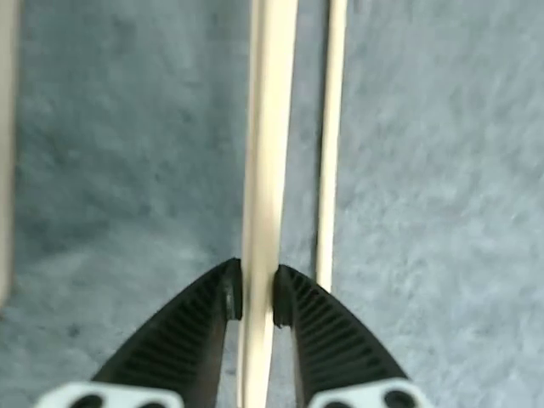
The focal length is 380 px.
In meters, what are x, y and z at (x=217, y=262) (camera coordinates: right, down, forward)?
(-0.025, 0.023, 0.151)

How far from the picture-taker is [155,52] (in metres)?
0.144

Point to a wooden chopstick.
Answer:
(269, 128)

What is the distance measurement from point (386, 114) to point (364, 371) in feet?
0.327

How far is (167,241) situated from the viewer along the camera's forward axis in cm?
15.0

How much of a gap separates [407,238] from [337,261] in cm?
3.0

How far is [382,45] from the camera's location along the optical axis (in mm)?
147

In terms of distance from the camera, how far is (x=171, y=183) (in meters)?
0.148

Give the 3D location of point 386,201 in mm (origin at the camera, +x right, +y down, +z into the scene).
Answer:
(42, -1, 152)

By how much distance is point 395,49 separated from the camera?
147 mm

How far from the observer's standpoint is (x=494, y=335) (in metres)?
0.157

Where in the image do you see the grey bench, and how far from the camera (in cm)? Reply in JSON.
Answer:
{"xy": [443, 170], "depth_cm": 15.2}

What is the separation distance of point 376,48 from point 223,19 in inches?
2.31

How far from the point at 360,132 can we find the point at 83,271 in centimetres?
12.1

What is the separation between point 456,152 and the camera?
151 mm

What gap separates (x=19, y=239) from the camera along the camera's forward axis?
147 mm
